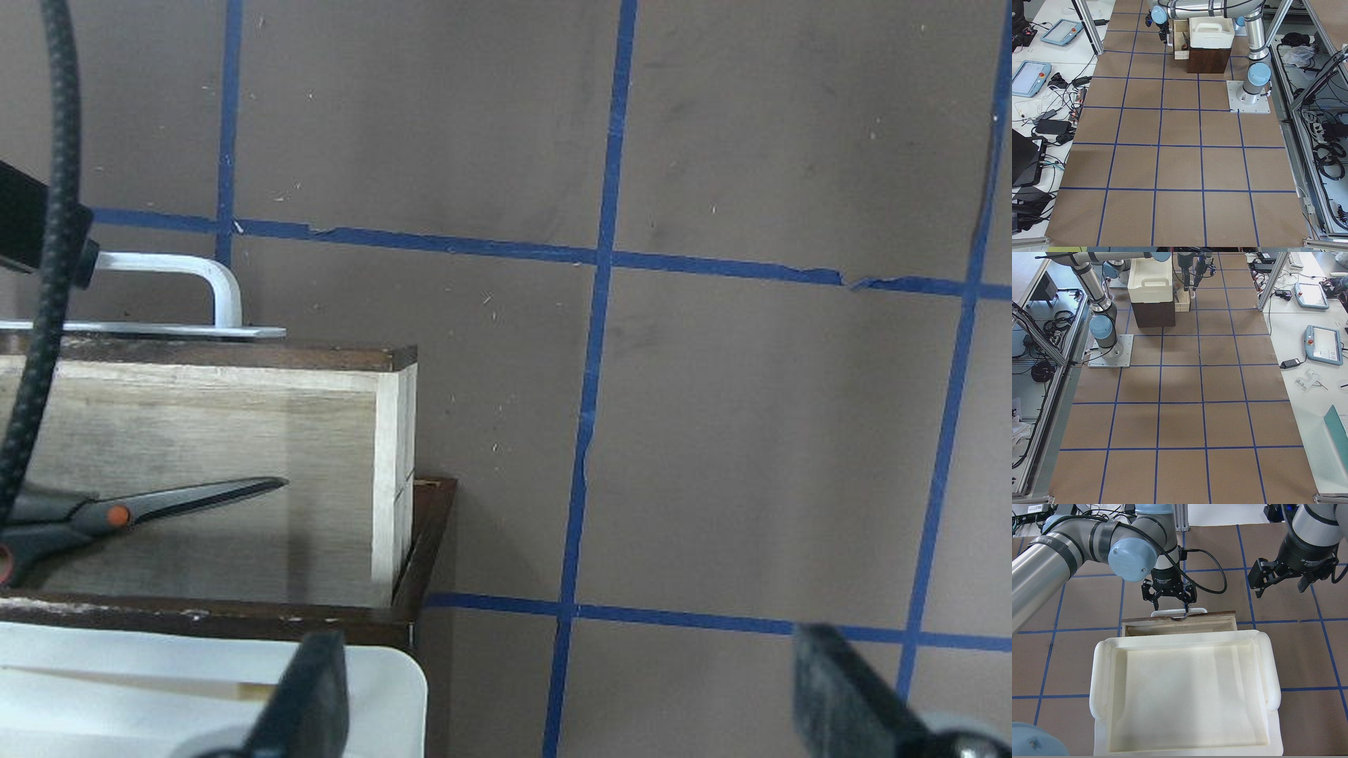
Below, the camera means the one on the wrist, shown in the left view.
- Distance from the end of the fingers to the scissors at pixel [177, 499], please.
- ~26.6 centimetres.
